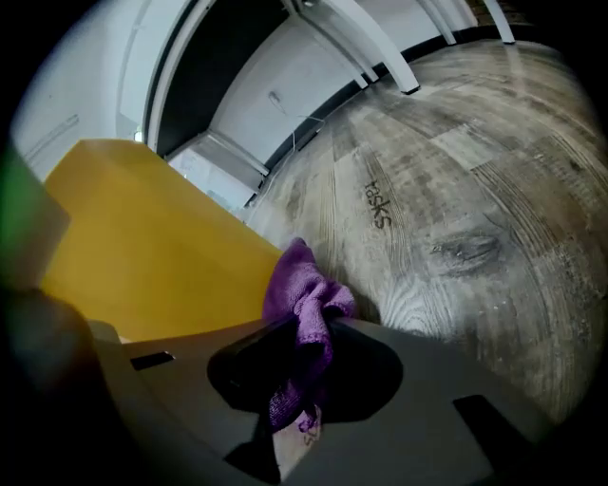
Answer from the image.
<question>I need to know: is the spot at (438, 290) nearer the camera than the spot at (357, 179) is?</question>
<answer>Yes.</answer>
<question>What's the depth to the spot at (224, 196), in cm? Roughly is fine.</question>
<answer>123 centimetres from the camera.</answer>
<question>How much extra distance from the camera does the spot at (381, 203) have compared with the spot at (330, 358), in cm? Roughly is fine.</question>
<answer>Depth difference is 11 centimetres.</answer>
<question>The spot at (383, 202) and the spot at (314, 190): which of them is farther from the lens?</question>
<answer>The spot at (314, 190) is the more distant one.</answer>
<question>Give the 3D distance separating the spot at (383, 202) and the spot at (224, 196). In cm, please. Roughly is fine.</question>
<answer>I get 144 centimetres.</answer>
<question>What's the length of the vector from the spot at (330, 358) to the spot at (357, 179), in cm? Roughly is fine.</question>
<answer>About 28 centimetres apart.</answer>
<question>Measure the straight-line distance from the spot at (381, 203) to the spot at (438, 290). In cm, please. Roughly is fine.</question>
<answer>Around 14 centimetres.</answer>
